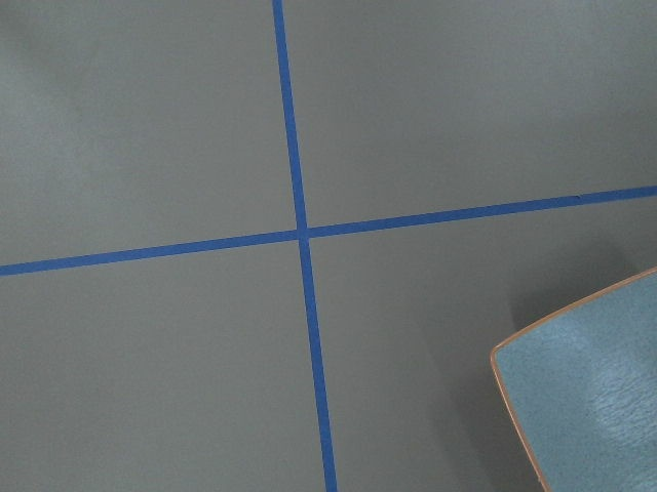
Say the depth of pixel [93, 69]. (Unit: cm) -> 50
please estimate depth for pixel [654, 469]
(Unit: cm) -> 37
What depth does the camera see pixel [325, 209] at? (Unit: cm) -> 47
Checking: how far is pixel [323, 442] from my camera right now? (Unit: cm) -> 43
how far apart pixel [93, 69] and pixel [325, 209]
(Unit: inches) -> 11
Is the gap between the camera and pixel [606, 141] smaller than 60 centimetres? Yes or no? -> Yes
